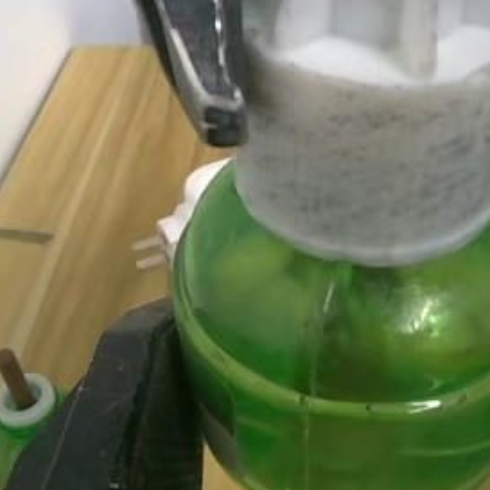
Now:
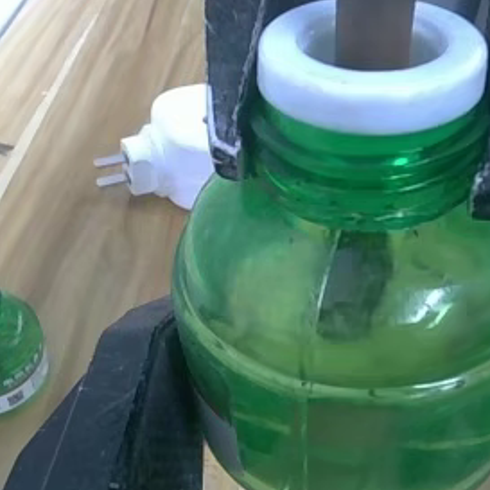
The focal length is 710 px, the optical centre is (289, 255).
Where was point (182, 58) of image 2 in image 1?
hidden
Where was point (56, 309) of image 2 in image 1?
hidden
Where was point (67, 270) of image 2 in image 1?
hidden
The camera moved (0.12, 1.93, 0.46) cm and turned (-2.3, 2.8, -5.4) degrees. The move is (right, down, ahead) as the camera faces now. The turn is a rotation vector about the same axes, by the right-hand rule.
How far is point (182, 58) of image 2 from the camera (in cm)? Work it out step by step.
Same point in image 1: hidden, so can't triangulate
Depth by eye: about 44.5 cm
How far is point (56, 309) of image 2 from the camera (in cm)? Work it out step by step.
Same point in image 1: hidden, so can't triangulate
Depth by eye: about 31.4 cm
